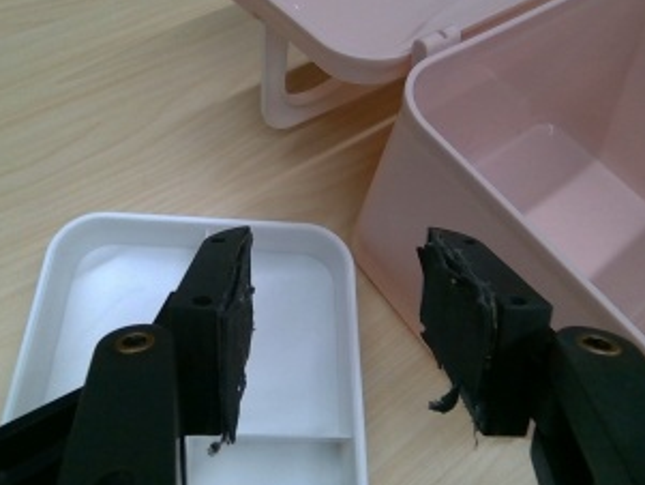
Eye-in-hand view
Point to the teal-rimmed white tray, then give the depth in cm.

not in frame

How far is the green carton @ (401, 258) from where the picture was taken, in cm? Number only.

not in the image

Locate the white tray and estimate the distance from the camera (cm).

(114, 297), 24.6cm

